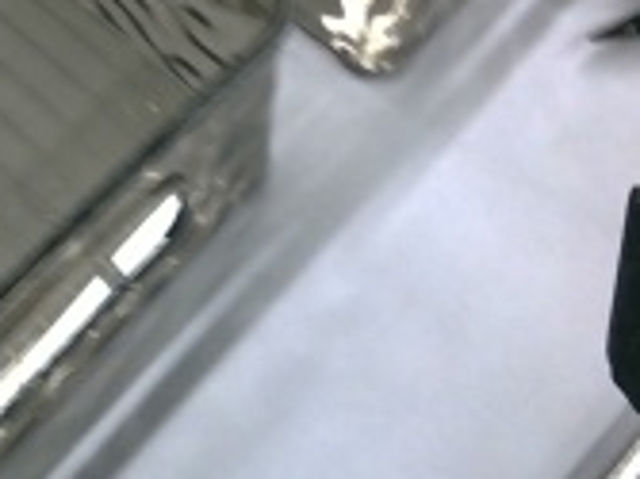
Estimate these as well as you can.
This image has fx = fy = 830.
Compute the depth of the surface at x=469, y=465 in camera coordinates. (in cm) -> Around 20.0 cm
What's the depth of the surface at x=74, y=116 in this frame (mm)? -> Around 213 mm
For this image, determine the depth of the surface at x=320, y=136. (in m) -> Around 0.220 m
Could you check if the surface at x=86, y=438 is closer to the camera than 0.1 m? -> No
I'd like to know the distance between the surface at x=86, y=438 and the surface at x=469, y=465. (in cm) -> Around 8.9 cm
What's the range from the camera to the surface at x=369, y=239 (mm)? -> Around 213 mm
